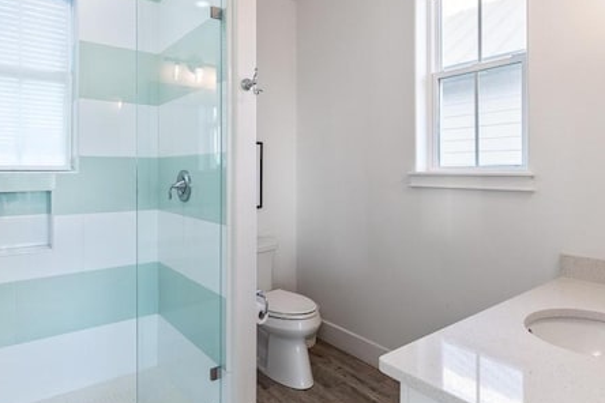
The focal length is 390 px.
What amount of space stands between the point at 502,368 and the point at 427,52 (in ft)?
6.01

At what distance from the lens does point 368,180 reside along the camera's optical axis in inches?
100

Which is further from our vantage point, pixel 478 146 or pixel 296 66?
pixel 296 66

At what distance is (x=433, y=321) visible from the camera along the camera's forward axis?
89.5 inches

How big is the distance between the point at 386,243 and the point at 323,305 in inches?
28.9

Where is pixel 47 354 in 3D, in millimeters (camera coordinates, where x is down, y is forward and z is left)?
(814, 2066, 1370)

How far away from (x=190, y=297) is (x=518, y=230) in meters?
1.64

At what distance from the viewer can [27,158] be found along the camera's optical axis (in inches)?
77.8

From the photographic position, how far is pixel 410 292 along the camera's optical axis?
2.37 m

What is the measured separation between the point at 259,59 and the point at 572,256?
2169 mm

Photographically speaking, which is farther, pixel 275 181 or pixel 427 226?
pixel 275 181

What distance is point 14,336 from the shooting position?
196 centimetres

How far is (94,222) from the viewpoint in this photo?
218cm

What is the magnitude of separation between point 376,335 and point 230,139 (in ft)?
5.21

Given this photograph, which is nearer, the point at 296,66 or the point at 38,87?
the point at 38,87

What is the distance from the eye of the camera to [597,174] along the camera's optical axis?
1.67m

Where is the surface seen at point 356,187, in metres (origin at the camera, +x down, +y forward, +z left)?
(-0.10, 2.62, -0.34)

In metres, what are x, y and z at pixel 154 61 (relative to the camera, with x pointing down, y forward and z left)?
(-0.75, 1.98, 0.80)

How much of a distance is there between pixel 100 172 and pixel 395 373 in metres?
1.93

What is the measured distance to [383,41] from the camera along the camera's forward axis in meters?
2.38

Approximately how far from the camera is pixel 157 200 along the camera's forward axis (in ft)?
7.17
